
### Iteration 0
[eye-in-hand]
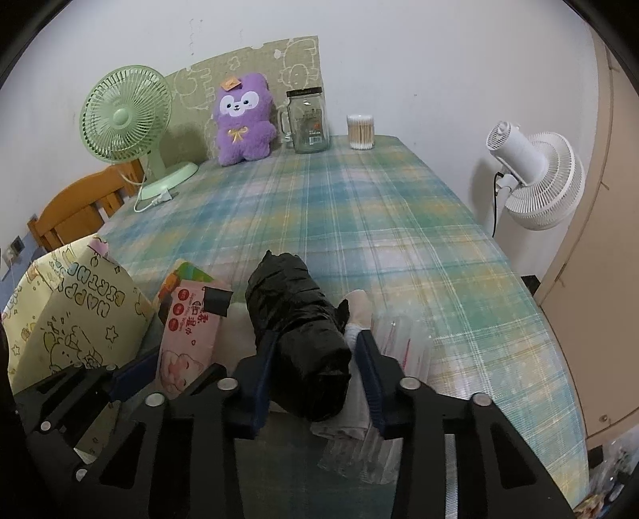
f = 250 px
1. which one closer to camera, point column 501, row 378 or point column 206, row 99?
point column 501, row 378

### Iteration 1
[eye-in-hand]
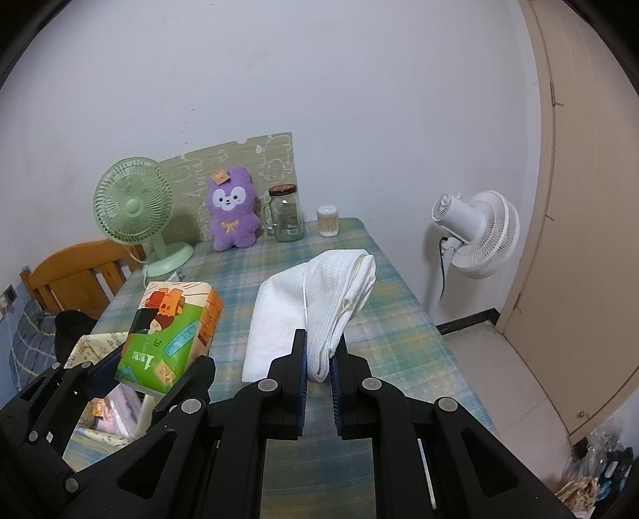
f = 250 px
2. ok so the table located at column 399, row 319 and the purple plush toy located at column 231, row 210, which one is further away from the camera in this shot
purple plush toy
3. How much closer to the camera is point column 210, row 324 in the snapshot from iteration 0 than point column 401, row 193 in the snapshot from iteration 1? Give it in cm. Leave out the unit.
59.8
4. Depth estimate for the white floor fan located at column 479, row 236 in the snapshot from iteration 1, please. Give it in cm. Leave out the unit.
60.8
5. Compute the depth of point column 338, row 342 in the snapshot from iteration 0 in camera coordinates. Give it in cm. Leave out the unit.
8.9
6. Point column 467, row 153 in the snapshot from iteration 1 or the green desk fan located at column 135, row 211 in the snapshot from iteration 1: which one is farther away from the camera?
point column 467, row 153 in the snapshot from iteration 1
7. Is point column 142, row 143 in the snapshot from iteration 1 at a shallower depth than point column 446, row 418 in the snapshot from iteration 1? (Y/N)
N
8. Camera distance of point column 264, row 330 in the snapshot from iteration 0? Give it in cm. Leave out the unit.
11.8
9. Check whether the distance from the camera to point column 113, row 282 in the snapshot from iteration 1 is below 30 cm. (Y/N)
N
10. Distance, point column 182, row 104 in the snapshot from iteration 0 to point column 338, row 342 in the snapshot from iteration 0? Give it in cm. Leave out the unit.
69.3
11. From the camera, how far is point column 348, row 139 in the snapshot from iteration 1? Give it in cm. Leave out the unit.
62.8
